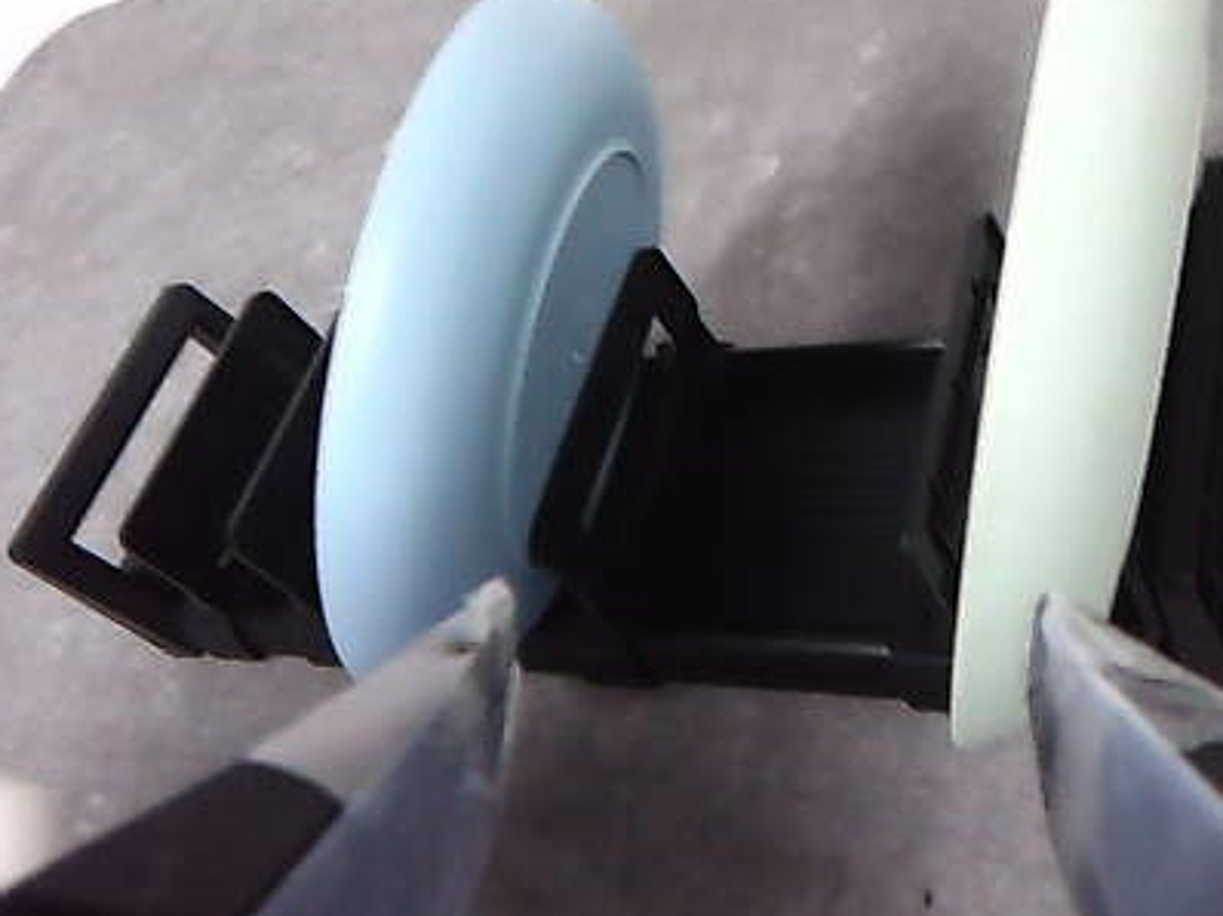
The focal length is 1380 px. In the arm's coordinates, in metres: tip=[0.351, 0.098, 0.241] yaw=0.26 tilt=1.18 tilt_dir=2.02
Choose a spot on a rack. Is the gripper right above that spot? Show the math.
Rack: at (785, 493)
Spot straight below the gripper: below the image
Error right in the image: about -0.086 m
Error up in the image: about 0.200 m
Image right, in the arm's axes = (cos(yaw), sin(yaw)) = (cos(0.26), sin(0.26)) = (0.966, 0.257)
Image up, in the arm's axes = (-sin(yaw), cos(yaw)) = (-0.257, 0.966)
Move = error right * image right + error up * image up = -0.086 * (0.966, 0.257) + 0.200 * (-0.257, 0.966) = (-0.134, 0.171) m
New position = tip + move = (0.351, 0.098) + (-0.134, 0.171) = (0.217, 0.269) m
Distance to move = sqrt((-0.134)^2 + 0.171^2) = 0.217 m
Lined up (within 0.02 m)? 0.217 >= 0.02, so no
